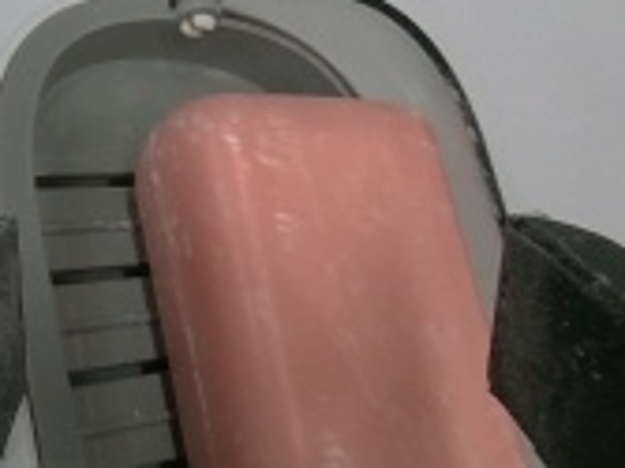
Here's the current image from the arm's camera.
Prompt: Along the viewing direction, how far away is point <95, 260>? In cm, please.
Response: 11.6 centimetres.

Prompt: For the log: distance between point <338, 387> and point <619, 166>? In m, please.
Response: 0.120 metres.

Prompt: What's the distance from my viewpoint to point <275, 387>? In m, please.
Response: 0.110 metres.

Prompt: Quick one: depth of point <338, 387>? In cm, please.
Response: 12.1 centimetres.

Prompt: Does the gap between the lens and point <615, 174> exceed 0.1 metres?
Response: Yep.

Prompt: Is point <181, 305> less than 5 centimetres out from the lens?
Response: Nope.

